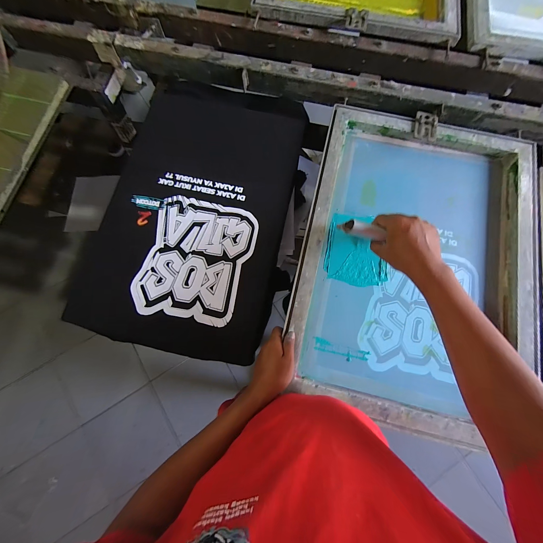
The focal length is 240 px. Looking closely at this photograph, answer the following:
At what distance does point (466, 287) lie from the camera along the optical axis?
0.492 metres

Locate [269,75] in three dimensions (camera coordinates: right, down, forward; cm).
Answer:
(-0.4, -47.8, 57.9)

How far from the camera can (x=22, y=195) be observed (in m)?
1.129

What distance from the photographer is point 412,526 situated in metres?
0.204

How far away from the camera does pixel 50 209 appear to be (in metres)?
1.239

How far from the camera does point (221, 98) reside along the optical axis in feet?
2.076

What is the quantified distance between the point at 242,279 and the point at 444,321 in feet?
1.157

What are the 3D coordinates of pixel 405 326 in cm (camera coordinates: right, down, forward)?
(27.2, 11.3, 48.4)

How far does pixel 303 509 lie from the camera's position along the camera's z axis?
21.2 cm

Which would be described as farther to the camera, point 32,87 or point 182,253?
point 32,87

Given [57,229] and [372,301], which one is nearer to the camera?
[372,301]

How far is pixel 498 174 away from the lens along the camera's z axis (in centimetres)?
55.9

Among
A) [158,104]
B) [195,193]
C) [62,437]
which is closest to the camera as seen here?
[195,193]

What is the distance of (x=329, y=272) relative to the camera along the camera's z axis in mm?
510

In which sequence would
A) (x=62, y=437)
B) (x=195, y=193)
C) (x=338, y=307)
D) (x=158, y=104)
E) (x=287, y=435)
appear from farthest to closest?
1. (x=62, y=437)
2. (x=158, y=104)
3. (x=195, y=193)
4. (x=338, y=307)
5. (x=287, y=435)

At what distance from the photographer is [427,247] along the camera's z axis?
0.348 metres

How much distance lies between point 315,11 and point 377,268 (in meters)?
0.650

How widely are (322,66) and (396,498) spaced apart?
2.875ft

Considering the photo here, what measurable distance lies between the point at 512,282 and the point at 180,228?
70.5cm

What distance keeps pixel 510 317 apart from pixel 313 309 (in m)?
0.385

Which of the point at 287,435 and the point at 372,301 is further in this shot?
the point at 372,301

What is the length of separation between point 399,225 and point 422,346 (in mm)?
270

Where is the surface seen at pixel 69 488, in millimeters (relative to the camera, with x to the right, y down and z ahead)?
(-1042, 1117, 1221)
